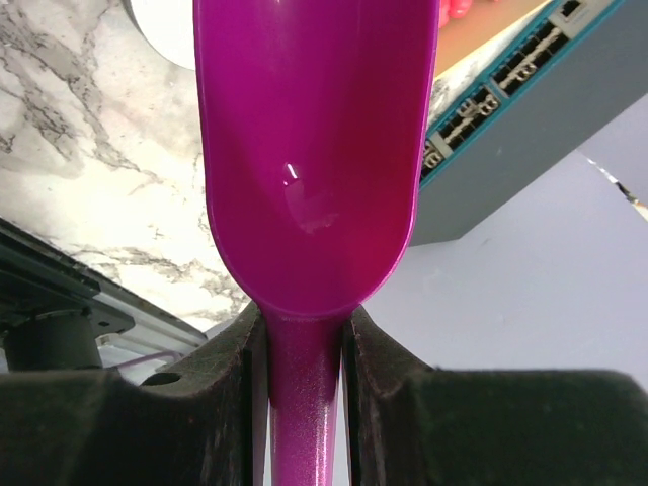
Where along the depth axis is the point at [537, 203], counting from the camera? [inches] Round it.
The point at [537, 203] is at a depth of 28 inches.
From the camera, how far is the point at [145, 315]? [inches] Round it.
From the viewpoint of this photo, the point at [145, 315] is 17 inches away.
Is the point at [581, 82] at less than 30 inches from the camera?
Yes
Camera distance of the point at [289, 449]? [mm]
The distance from the camera to the point at [289, 449] is 130 millimetres.
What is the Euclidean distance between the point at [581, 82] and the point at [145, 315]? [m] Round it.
Between the point at [581, 82] and the point at [145, 315], the distance is 0.50 metres.
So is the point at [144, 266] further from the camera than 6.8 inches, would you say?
Yes
